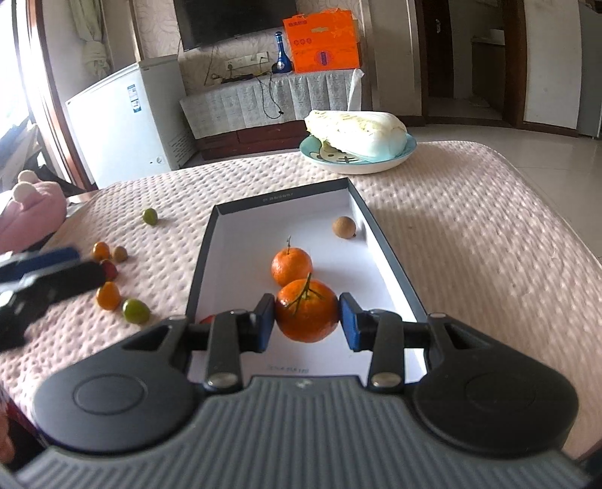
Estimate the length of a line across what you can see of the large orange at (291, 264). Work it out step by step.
True size ≈ 3.8 cm
Endpoints: (276, 282), (304, 250)
Size in the image = √((304 − 276)² + (282 − 250)²) = 43 px
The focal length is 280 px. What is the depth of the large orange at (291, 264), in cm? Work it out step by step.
Depth = focal length × true size ÷ size in the image = 280 × 3.8 ÷ 43 = 24.7 cm
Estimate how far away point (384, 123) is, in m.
0.395
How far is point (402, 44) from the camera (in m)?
1.600
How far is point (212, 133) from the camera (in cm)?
180.9
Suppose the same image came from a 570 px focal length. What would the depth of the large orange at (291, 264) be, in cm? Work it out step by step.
Depth = focal length × true size ÷ size in the image = 570 × 3.8 ÷ 43 = 50.4 cm
